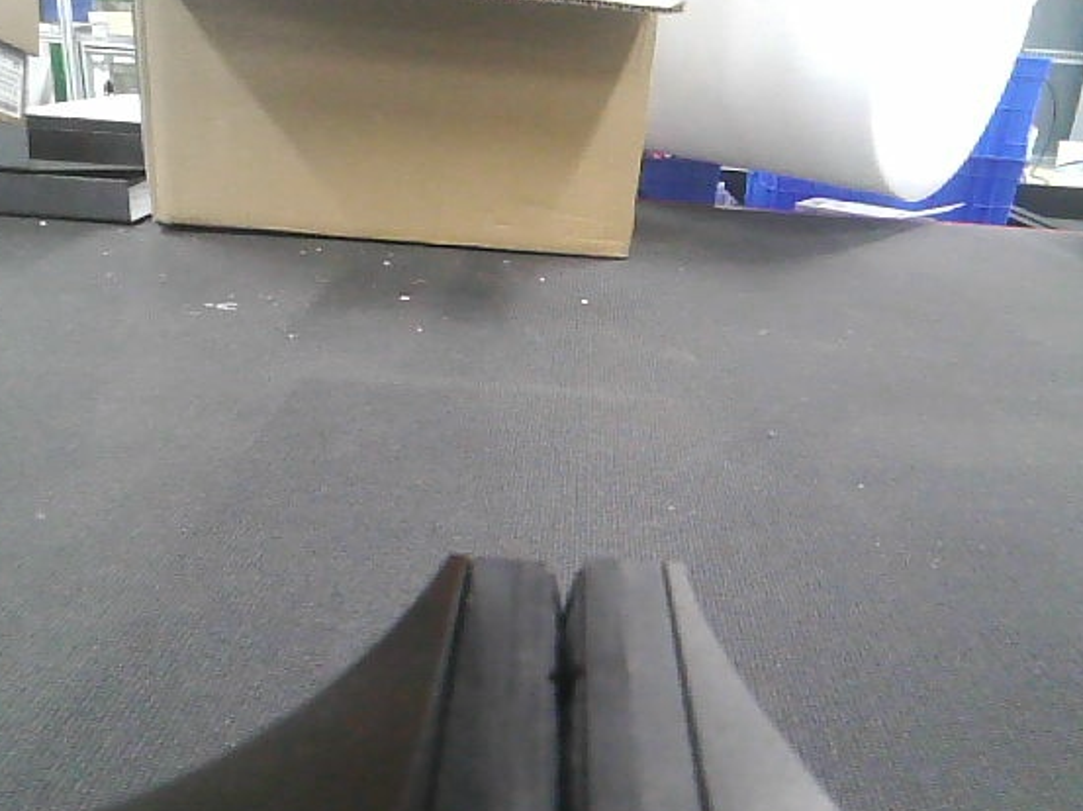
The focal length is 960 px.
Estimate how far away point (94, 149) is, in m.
1.070
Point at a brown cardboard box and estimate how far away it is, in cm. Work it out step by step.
Location: (402, 116)
Edges: (145, 123), (645, 123)
Apparent size = 645 - 145 = 500 px
Real size ≈ 44.7 cm
Distance from the camera = focal length * real size / apparent size = 960 * 44.7 / 500 = 85.8 cm
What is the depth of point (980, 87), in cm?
120.7
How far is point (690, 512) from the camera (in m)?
0.459
